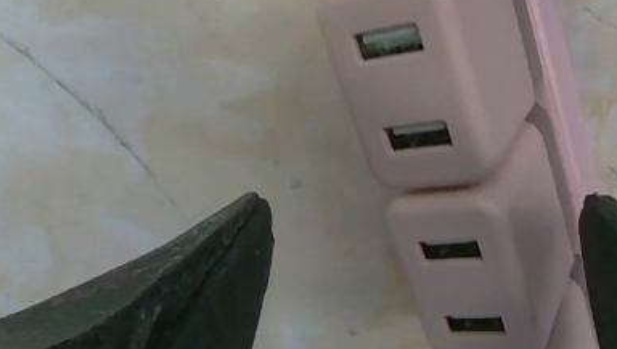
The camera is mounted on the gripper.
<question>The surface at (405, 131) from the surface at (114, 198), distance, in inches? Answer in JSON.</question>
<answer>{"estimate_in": 3.3}</answer>
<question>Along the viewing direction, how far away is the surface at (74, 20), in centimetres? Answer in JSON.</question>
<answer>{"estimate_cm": 16.8}</answer>
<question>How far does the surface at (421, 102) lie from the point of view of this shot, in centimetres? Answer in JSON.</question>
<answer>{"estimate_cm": 12.4}</answer>
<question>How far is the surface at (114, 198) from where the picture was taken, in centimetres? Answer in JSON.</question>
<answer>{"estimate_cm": 18.2}</answer>
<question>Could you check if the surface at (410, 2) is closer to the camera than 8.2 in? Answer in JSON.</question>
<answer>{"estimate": true}</answer>
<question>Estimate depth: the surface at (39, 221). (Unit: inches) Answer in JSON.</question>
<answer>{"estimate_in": 7.1}</answer>
